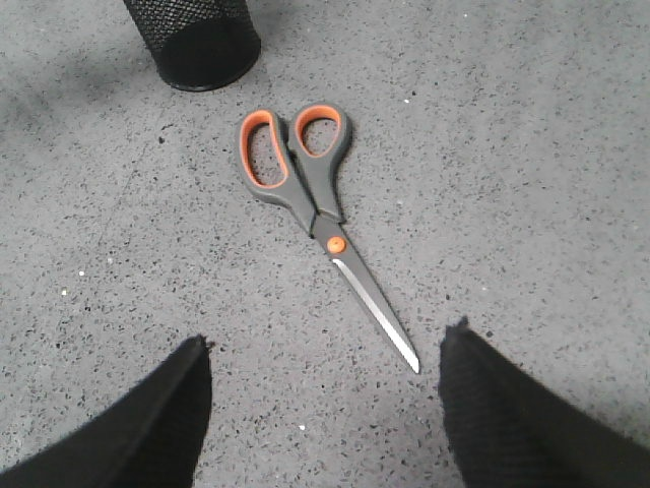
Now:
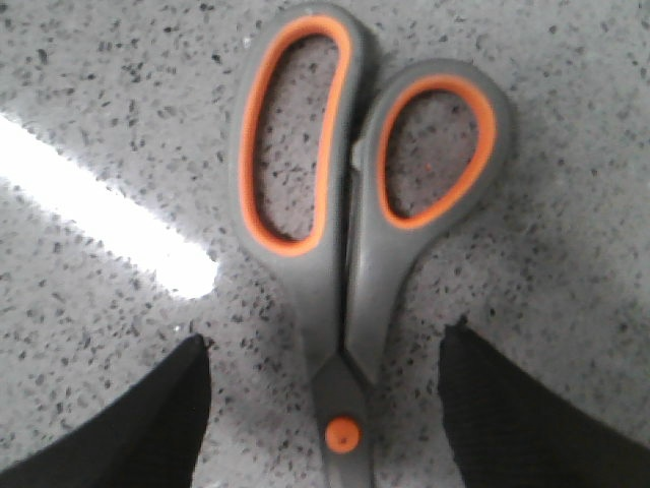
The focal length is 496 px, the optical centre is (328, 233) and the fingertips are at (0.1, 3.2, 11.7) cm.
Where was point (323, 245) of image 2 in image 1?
[290, 176]
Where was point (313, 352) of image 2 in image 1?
[305, 215]
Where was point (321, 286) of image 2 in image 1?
[295, 187]
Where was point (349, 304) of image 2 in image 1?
[311, 191]
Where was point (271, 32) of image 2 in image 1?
[240, 123]
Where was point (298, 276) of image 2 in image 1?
[284, 190]
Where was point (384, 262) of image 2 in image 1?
[317, 169]
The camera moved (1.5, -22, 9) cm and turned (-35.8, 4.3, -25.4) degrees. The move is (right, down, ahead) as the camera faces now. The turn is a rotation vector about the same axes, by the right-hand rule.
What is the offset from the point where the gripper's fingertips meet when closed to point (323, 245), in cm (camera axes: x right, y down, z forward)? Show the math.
Match in image 1: (290, 176)
Lens distortion: small
Corrected for the turn = (290, 176) rotated by (35.8, -4.3, 25.4) degrees = (357, -236)
Shift in y = -236 - 245 = -481 px
Pixels from centre = -236 - 233 = -469 px
Depth = (focal length * move down - pixels from centre * move ahead) / shift = (496 * (-22) - (-469) * 9) / (-481) = (-10912 - (-4221)) / (-481) = -6691 / (-481) = 13.9 cm
Right of the camera = (x - centre x) * depth / focal length = (323 - 328) * 13.9 / 496 = -0.1 cm
Down from the camera = (y - centre y) * depth / focal length = (245 - 233) * 13.9 / 496 = 0.3 cm
Offset = (right, down, depth) - fingertips = (-0.1, 0.3, 13.9) - (0.1, 3.2, 11.7) = (-0.2, -2.9, 2.2) cm
Would the fingertips close on that exact spot? no
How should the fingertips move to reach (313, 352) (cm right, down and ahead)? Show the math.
Match in image 1: (305, 215)
Lens distortion: small
Corrected for the turn = (305, 215) rotated by (35.8, -4.3, 25.4) degrees = (352, -163)
Shift in y = -163 - 352 = -515 px
Pixels from centre = -163 - 233 = -396 px
Depth = (focal length * move down - pixels from centre * move ahead) / shift = (496 * (-22) - (-396) * 9) / (-515) = (-10912 - (-3564)) / (-515) = -7348 / (-515) = 14.3 cm
Right of the camera = (x - centre x) * depth / focal length = (313 - 328) * 14.3 / 496 = -0.4 cm
Down from the camera = (y - centre y) * depth / focal length = (352 - 233) * 14.3 / 496 = 3.4 cm
Offset = (right, down, depth) - fingertips = (-0.4, 3.4, 14.3) - (0.1, 3.2, 11.7) = (-0.5, 0.2, 2.6) cm
Would the fingertips close on that exact spot? no
